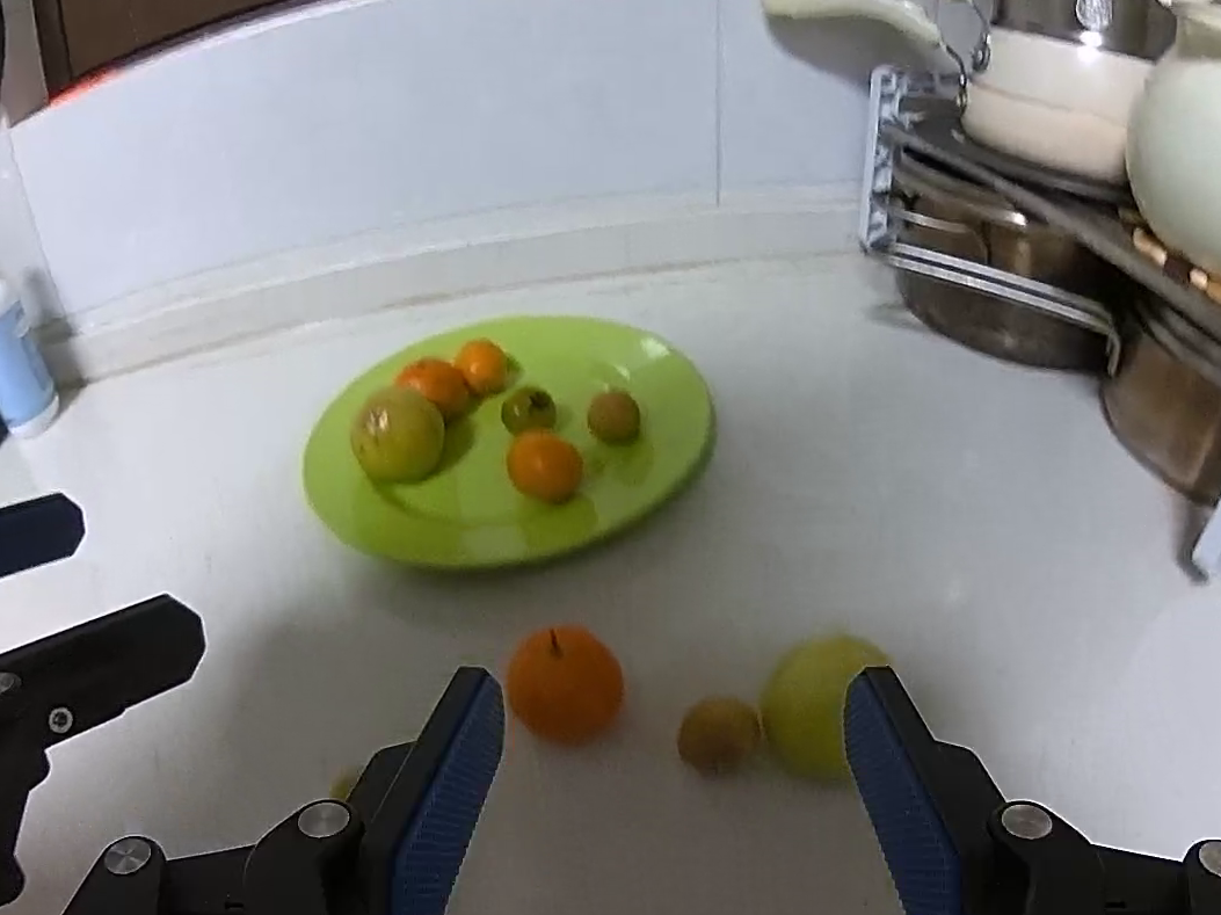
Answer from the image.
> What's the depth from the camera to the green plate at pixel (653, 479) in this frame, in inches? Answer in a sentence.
Along the camera's viewing axis, the green plate at pixel (653, 479) is 12.9 inches out.
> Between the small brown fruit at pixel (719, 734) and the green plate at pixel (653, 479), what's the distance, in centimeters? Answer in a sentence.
The actual distance between the small brown fruit at pixel (719, 734) and the green plate at pixel (653, 479) is close to 13.7 centimeters.
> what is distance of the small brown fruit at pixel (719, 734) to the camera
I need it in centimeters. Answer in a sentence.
Along the camera's viewing axis, the small brown fruit at pixel (719, 734) is 22.3 centimeters out.
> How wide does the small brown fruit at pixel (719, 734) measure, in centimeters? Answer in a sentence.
From the image, the width of the small brown fruit at pixel (719, 734) is estimated at 2.8 centimeters.
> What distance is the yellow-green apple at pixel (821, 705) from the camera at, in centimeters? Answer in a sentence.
The distance between the lens and the yellow-green apple at pixel (821, 705) is 21.3 centimeters.
